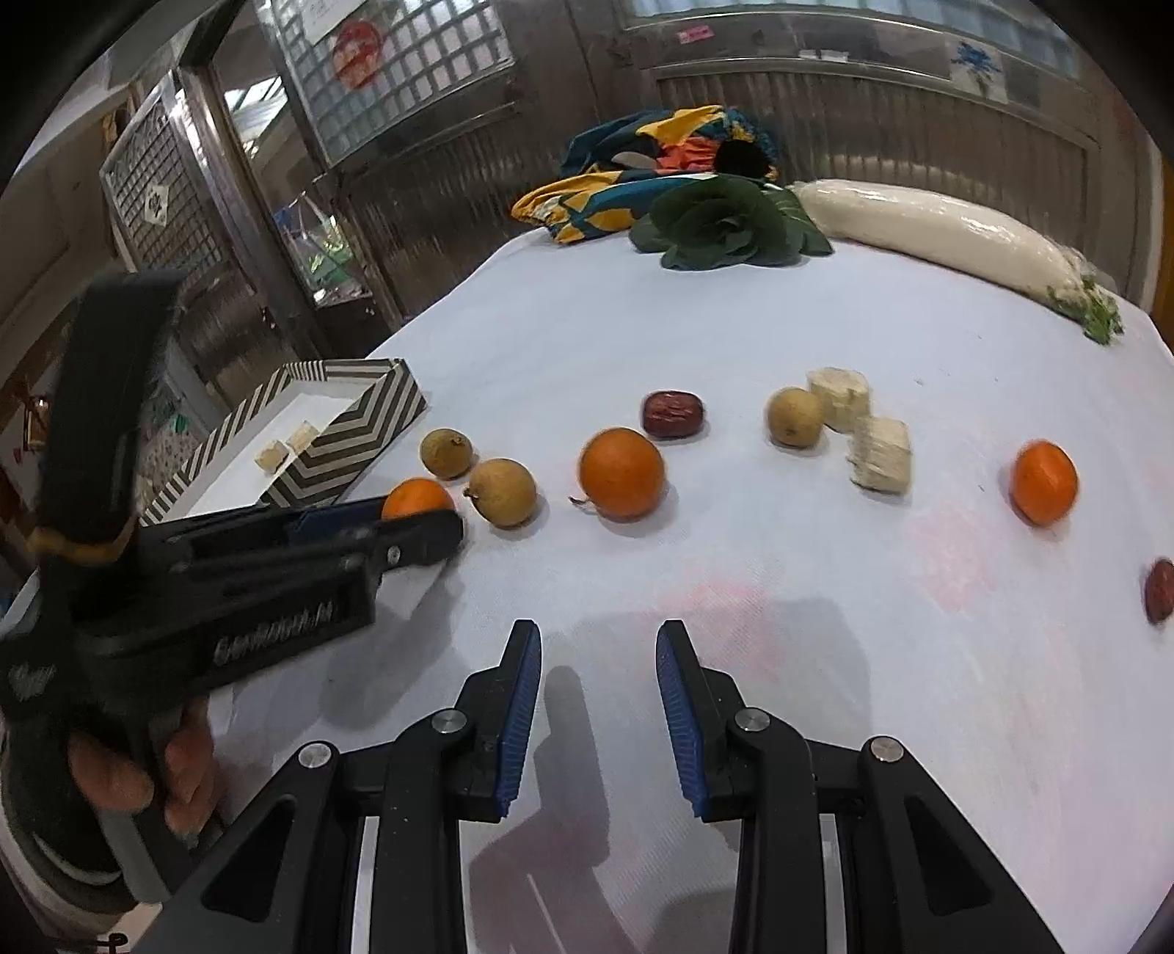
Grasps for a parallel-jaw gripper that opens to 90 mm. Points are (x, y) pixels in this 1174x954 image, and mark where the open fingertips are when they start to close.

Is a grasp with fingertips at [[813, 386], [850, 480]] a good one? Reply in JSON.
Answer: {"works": false, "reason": "slips"}

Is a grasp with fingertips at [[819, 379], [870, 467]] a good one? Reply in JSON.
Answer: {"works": false, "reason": "misses"}

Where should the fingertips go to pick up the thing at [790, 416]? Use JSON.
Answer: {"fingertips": [[763, 390], [797, 485]]}

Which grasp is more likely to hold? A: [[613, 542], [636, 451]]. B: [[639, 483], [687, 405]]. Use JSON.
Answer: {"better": "A", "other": "finger_hits_object"}

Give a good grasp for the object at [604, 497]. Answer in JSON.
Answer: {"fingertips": [[582, 558], [662, 437]]}

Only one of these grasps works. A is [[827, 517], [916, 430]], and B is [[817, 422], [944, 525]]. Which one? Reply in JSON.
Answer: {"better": "A", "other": "blocked"}

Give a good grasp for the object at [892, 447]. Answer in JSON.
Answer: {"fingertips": [[830, 465], [922, 467]]}

